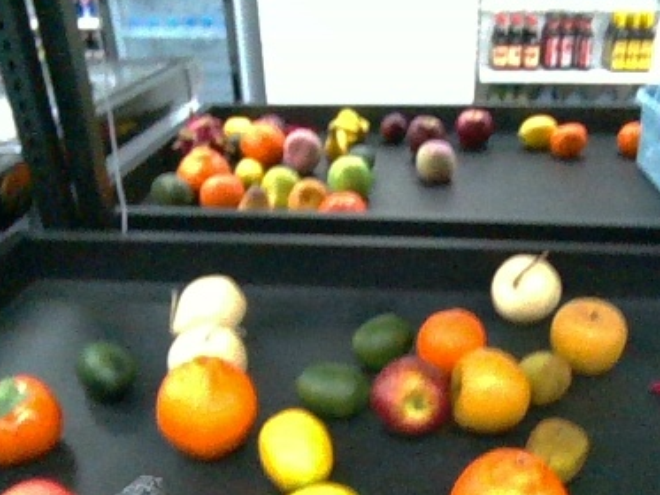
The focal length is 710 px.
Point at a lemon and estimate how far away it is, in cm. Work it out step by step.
Location: (296, 449)
Edge pixels: (260, 459), (329, 437)
Apparent size = √((329 − 260)² + (459 − 437)²) = 72 px
Real size ≈ 6.9 cm
Distance from the camera = focal length × real size / apparent size = 710 × 6.9 / 72 = 68.0 cm
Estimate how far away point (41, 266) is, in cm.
104.8
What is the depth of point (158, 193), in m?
1.289
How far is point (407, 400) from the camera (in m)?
0.719
